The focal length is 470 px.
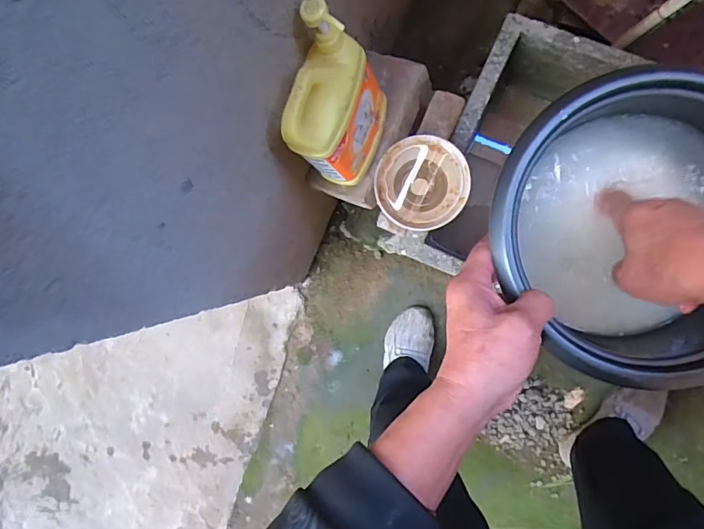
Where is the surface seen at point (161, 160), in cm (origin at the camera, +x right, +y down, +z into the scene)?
(-15.4, -8.3, 37.7)

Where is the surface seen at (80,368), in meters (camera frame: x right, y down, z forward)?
(-0.682, 0.260, 1.176)

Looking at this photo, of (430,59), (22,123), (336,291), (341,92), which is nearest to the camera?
(22,123)

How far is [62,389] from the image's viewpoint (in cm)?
118.2

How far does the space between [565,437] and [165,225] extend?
92.0 cm

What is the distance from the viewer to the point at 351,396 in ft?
3.489

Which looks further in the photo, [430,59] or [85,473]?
[85,473]

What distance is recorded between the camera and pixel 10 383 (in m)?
1.213

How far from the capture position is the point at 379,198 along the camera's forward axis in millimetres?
690

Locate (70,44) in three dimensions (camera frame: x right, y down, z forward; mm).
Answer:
(-155, -121, 257)

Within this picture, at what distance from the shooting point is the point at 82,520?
117.4 cm

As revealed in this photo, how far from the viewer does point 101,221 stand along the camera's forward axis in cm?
33.5

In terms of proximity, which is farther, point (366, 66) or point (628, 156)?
point (366, 66)

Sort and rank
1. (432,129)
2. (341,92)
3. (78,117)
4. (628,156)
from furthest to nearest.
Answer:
1. (432,129)
2. (341,92)
3. (628,156)
4. (78,117)

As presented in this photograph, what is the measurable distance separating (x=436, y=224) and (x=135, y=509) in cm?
106.7

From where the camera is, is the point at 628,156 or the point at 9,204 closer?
the point at 9,204

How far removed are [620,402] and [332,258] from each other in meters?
0.633

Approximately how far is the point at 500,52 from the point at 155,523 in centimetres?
129.6

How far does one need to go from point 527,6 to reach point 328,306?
0.724m

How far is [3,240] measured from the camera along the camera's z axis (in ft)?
0.867

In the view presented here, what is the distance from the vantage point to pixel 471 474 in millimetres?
1021

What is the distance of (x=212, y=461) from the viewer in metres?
1.146

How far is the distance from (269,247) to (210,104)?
312 millimetres
